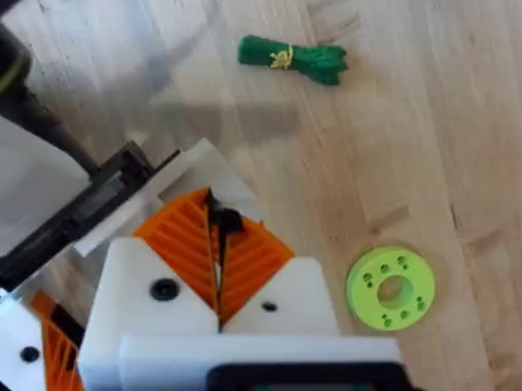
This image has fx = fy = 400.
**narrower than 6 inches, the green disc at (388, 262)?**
Yes.

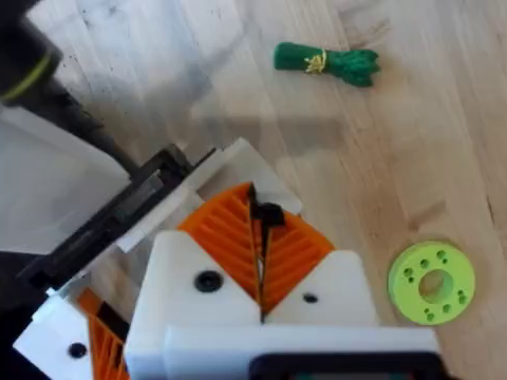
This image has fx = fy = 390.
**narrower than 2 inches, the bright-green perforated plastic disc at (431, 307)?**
No.

